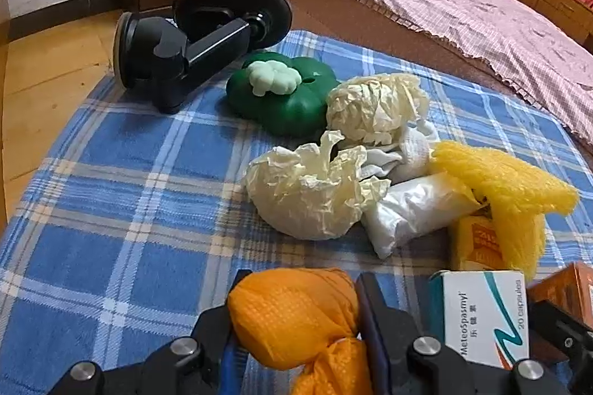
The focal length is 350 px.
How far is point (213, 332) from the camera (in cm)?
8.1
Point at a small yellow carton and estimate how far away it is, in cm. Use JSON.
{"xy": [476, 242], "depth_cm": 19.4}
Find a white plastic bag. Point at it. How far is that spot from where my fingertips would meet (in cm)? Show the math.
Where the fingertips would meet: at (310, 282), depth ~ 13.1 cm
White plastic bag: at (405, 213), depth ~ 19.0 cm
Ahead = object depth - fingertip depth = 19.0 - 13.1 = 5.9 cm
Right of the fingertips ~ 5.3 cm
Down from the fingertips ~ -2.2 cm
Total distance = sqrt(ahead**2 + right**2 + down**2) = sqrt(5.9**2 + 5.3**2 + (-2.2)**2) = 8.2 cm
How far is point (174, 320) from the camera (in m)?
0.148
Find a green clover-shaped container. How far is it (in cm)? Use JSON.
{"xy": [280, 95], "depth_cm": 23.1}
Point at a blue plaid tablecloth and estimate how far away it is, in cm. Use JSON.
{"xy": [116, 213], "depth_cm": 17.6}
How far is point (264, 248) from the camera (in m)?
0.185
